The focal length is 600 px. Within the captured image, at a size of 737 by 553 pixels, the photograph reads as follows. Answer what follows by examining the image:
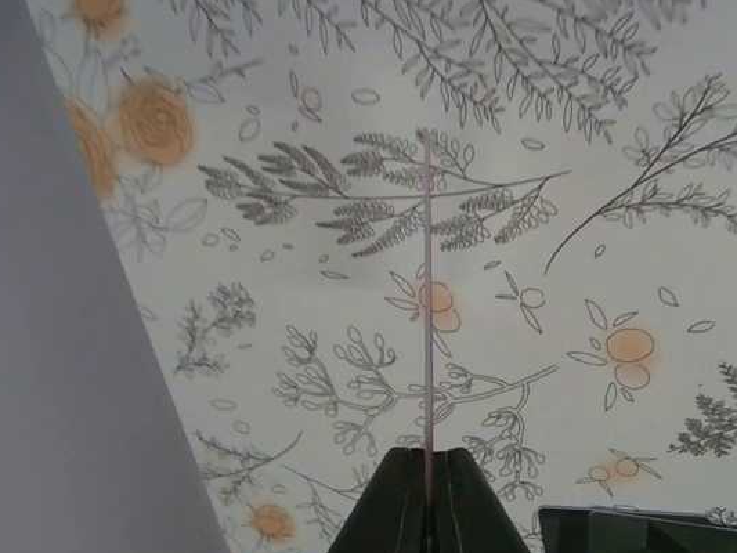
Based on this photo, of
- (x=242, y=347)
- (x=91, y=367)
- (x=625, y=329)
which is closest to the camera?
(x=625, y=329)

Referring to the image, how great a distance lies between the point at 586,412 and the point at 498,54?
10.8cm

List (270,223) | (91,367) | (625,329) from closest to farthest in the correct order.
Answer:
(625,329)
(270,223)
(91,367)

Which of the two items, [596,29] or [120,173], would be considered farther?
[120,173]

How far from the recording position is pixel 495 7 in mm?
141

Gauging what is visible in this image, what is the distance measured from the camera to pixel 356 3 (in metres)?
0.154

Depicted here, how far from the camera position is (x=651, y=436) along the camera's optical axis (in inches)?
6.80

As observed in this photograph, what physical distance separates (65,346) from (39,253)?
3.7 cm

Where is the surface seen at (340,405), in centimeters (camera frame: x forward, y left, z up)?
(21.4, 0.9, -4.5)

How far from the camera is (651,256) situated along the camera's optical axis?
151 millimetres

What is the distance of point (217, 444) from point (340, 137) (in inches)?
5.55

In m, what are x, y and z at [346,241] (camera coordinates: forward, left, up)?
(0.185, 0.006, 0.011)

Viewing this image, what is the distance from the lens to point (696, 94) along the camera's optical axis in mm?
132

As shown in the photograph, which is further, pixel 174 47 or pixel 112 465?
pixel 112 465

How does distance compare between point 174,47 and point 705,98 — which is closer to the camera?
point 705,98

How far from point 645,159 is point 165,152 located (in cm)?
14.5

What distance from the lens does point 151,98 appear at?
0.191 meters

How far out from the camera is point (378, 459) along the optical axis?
0.714ft

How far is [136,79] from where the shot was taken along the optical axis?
0.621 feet

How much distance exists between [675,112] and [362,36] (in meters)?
0.081

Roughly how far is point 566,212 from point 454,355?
0.192 feet

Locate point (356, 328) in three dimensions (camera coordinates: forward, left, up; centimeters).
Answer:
(19.7, 0.4, -1.7)

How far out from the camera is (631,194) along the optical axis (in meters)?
0.147
